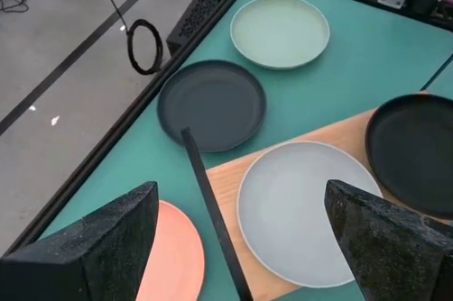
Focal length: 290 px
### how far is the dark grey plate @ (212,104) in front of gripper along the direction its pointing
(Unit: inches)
17.1

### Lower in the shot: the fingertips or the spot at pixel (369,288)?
The spot at pixel (369,288)

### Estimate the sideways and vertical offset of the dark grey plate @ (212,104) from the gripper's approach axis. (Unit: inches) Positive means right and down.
(-1.2, 2.6)

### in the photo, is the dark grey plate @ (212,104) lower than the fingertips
No

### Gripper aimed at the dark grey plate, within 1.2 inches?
No

